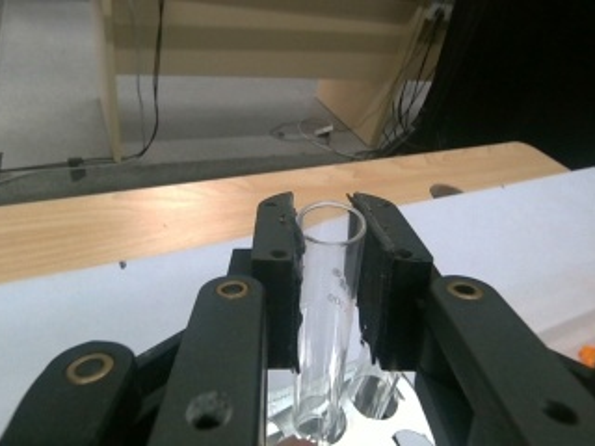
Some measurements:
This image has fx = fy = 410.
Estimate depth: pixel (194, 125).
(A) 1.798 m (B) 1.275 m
(A) 1.798 m
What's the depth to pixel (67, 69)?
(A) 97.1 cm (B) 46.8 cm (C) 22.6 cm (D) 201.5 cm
(D) 201.5 cm
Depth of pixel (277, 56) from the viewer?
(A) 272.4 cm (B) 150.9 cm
(B) 150.9 cm
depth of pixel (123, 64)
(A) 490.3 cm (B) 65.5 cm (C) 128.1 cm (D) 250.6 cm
(C) 128.1 cm
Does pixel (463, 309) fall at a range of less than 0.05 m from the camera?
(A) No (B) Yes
(A) No
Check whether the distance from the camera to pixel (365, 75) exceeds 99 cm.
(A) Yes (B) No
(A) Yes
